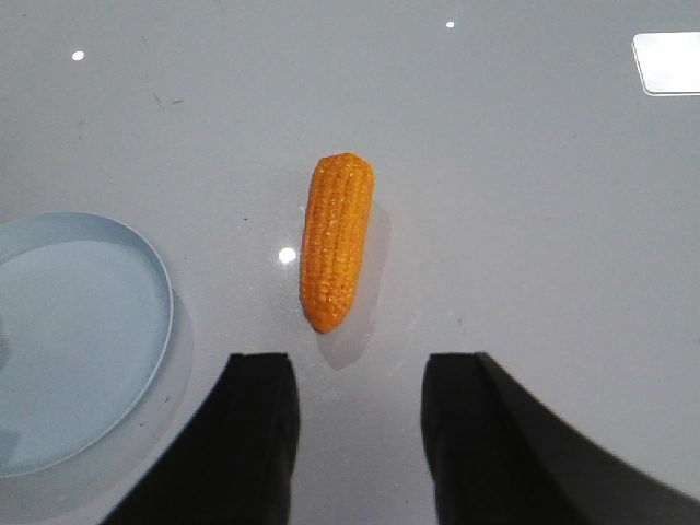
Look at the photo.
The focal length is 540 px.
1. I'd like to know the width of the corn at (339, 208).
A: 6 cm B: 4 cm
B
